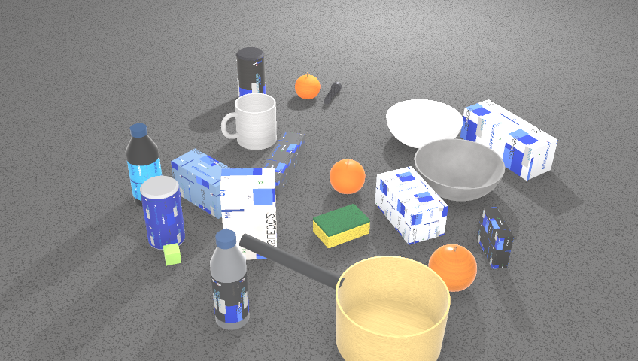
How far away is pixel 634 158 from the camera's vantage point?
153.3 cm

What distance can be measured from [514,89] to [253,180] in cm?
87.5

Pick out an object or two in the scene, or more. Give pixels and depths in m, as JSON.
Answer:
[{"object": "bottle", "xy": [229, 282], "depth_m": 1.061}]

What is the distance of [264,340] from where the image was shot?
1.103m

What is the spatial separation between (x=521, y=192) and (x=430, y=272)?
41.7 cm

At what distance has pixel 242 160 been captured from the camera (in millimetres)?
1508

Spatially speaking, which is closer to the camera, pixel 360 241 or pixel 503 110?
pixel 360 241

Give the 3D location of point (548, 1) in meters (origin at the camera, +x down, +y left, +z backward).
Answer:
(-0.572, -0.733, -2.269)

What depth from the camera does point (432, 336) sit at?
1.011 meters

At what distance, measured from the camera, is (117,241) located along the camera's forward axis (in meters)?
1.289

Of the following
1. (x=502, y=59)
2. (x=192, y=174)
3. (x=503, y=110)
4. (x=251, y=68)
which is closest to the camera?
(x=192, y=174)

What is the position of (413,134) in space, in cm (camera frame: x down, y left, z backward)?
(-10.4, -21.2, -159.5)

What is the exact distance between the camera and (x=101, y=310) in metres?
1.151

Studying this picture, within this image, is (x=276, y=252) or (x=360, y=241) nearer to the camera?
(x=276, y=252)

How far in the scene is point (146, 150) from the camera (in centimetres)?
131.0

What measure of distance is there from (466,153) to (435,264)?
378mm

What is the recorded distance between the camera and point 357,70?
1857 mm

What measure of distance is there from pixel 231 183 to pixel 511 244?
0.485 m
